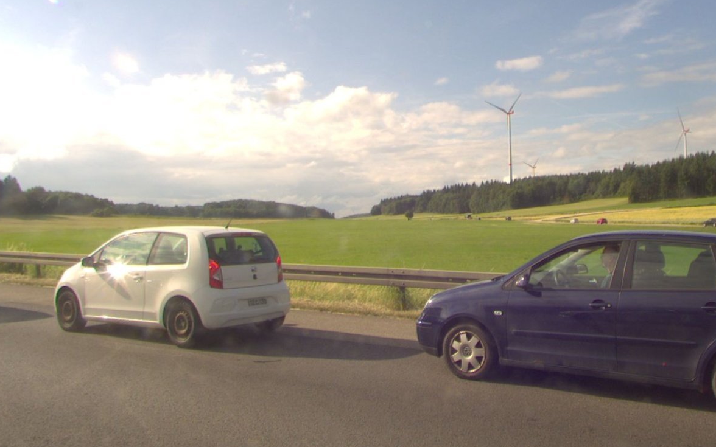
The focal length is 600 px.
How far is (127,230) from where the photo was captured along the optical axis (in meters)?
8.61

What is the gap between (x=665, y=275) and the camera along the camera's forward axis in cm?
563

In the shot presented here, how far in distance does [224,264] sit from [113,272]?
1.78 m

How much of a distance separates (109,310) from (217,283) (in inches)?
72.1

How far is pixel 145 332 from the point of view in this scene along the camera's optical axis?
8.78 meters

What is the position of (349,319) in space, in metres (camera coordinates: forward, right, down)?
(9.68, -0.12, 1.48)

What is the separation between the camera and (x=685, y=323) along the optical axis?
180 inches

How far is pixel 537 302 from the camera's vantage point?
5268mm

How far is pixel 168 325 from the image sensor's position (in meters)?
7.94

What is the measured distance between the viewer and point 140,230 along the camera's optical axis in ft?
27.8

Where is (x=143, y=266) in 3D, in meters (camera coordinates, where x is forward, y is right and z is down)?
(8.13, -2.75, 0.53)

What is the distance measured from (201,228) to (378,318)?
3177 millimetres

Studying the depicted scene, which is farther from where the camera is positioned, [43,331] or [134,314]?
[43,331]

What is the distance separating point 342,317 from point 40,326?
4429 millimetres

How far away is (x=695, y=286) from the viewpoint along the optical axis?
17.4ft

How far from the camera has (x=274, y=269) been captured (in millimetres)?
8362

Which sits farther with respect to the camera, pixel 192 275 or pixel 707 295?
pixel 192 275

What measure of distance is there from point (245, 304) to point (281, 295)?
2.05 feet

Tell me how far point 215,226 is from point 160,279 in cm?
98

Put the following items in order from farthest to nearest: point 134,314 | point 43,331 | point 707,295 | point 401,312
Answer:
point 401,312, point 43,331, point 134,314, point 707,295

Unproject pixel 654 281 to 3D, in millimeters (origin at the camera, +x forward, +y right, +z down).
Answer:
(5401, 2815, 536)

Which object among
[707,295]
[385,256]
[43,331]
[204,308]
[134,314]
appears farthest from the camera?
[385,256]

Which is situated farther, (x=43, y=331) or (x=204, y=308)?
(x=43, y=331)
